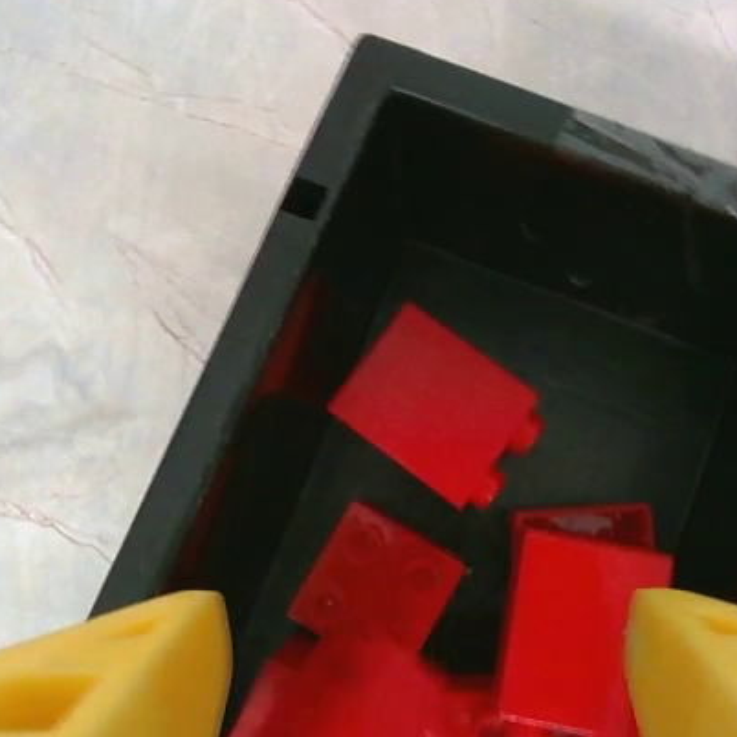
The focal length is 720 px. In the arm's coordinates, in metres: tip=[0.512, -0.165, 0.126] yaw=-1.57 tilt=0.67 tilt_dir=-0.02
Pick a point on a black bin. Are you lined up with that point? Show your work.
Black bin: at (303, 209)
Going straight down, the gripper lands at: (419, 580)
Error right in the image ~ -0.021 m
Error up in the image ~ 0.068 m
Image right, in the arm's axes = (cos(yaw), sin(yaw)) = (cos(-1.57), sin(-1.57)) = (0.001, -1.000)
Image up, in the arm's axes = (-sin(yaw), cos(yaw)) = (1.000, 0.001)
Move = error right * image right + error up * image up = -0.021 * (0.001, -1.000) + 0.068 * (1.000, 0.001) = (0.068, 0.021) m
Target = tip + move = (0.512, -0.165) + (0.068, 0.021) = (0.580, -0.144) m
Distance to move = sqrt(0.068**2 + 0.021**2) = 0.071 m
Lined up (within 0.02 m)? 0.071 >= 0.02, so no
